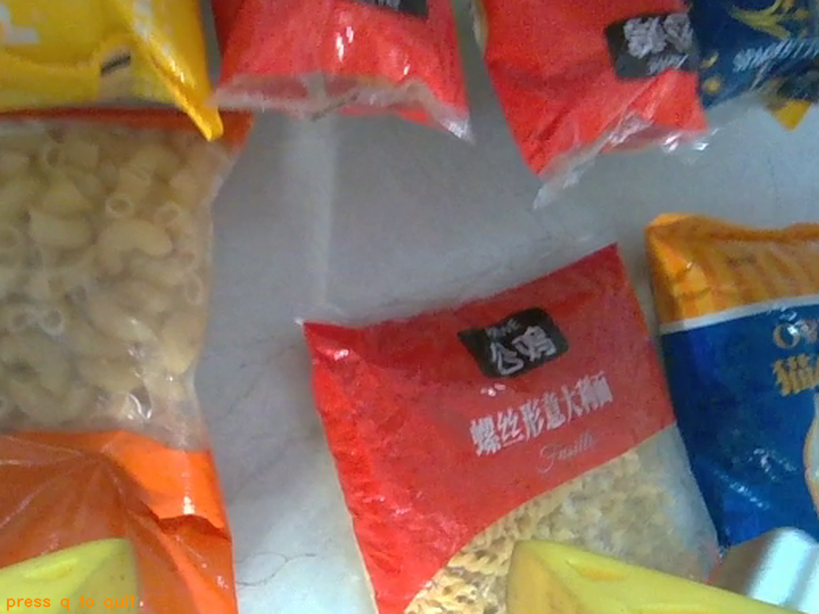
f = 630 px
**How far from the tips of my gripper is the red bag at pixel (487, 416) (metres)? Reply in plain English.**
The red bag at pixel (487, 416) is 0.153m away.

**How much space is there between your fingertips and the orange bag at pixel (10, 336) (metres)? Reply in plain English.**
That's about 0.131m.

